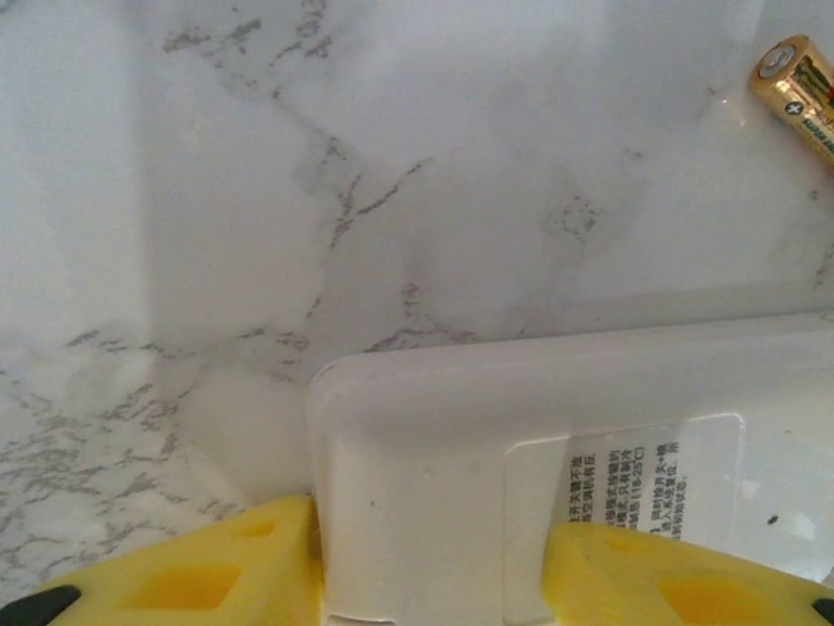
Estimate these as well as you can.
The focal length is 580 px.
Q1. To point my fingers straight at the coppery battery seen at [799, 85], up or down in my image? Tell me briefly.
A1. The gripper should go up.

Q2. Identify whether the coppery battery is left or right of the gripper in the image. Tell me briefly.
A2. Right.

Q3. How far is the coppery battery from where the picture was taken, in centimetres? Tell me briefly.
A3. Somewhere near 9.2 centimeters.

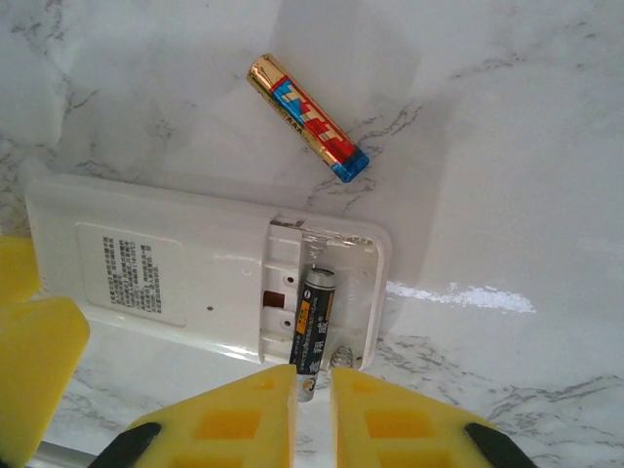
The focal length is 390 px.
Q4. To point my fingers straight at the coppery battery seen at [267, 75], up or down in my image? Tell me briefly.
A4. The gripper should go up.

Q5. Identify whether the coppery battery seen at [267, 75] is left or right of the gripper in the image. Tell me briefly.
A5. Left.

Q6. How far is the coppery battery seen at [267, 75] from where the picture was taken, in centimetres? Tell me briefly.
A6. Somewhere near 10.5 centimeters.

